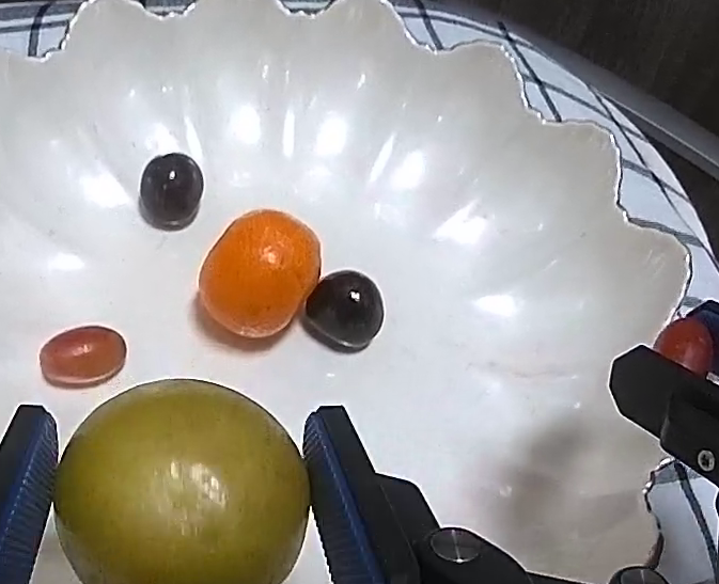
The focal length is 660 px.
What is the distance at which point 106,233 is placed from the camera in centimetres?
24.6

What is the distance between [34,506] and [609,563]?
0.475 feet

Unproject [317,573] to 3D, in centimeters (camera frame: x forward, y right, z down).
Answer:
(19.0, -0.9, 8.6)

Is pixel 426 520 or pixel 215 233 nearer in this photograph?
pixel 426 520

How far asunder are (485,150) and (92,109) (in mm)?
172

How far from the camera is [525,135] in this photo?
282mm

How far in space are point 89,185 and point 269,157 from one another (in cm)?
8.3

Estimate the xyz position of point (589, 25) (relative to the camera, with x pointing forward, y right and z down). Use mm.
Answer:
(529, 217, -226)

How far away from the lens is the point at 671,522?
0.780 ft

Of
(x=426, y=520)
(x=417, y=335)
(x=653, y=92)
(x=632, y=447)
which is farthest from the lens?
(x=653, y=92)

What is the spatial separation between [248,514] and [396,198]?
216 mm

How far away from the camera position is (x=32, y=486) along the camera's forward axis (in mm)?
89

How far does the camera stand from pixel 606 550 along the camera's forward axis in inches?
6.57

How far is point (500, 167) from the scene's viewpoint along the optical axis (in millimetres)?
288

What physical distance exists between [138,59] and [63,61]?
0.110 feet

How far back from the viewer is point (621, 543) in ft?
0.541

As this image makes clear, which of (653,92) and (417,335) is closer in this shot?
(417,335)

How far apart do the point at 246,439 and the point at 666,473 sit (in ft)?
0.715

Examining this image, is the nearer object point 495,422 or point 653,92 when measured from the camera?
point 495,422

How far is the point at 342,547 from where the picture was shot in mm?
92

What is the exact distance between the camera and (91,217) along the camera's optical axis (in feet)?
0.804

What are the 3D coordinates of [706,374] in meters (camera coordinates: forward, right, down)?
(0.168, 0.101, 0.024)

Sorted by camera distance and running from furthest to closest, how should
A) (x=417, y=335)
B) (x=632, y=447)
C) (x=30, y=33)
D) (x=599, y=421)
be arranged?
(x=30, y=33) → (x=417, y=335) → (x=599, y=421) → (x=632, y=447)
